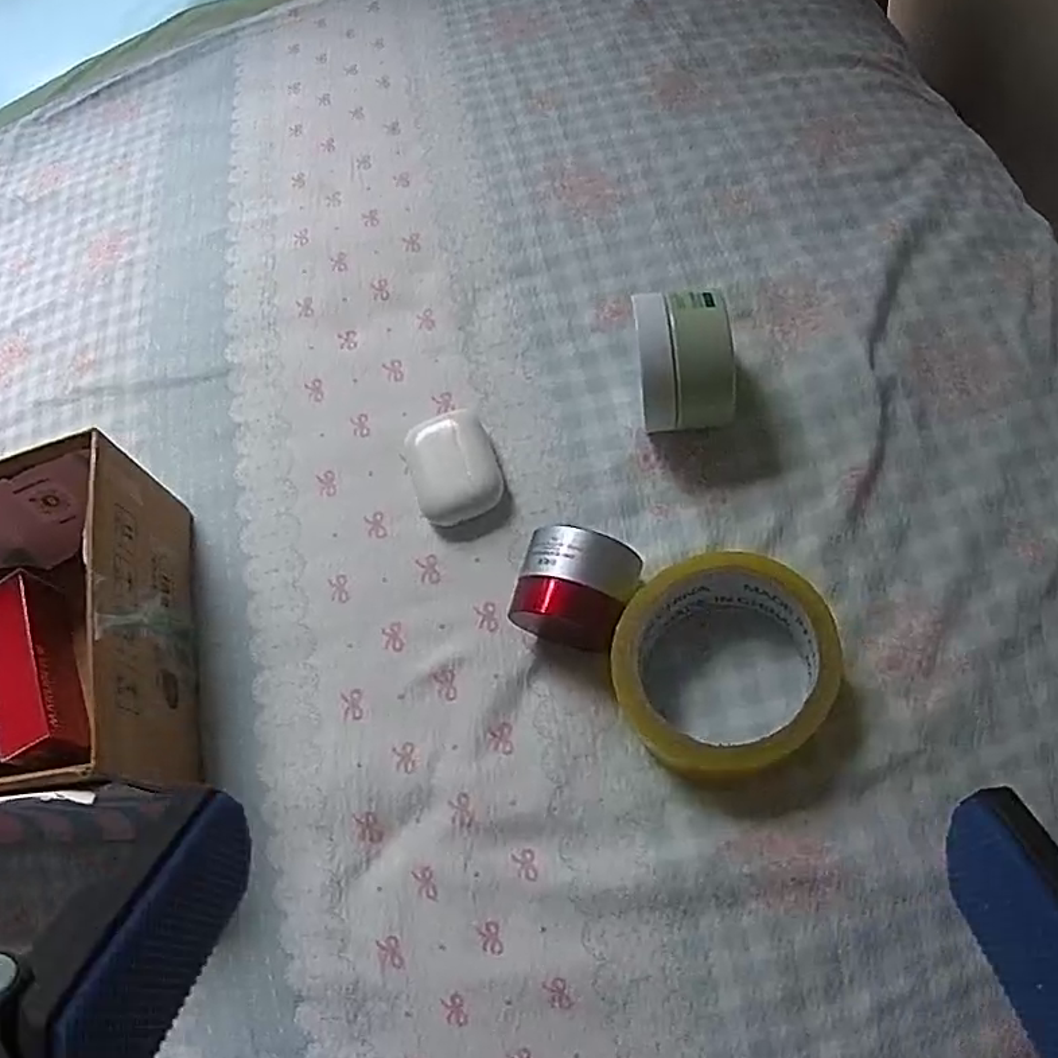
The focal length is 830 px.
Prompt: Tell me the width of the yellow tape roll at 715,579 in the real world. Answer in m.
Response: 0.096

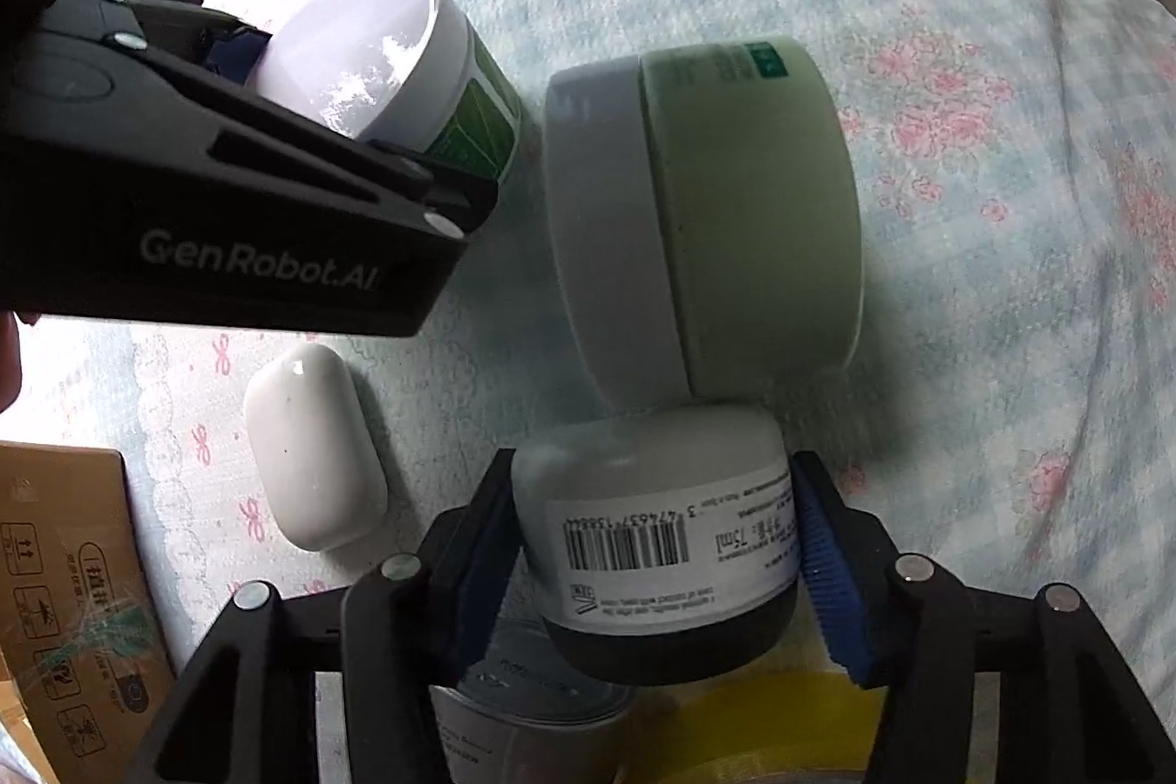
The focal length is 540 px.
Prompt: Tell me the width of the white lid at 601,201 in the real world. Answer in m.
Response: 0.015

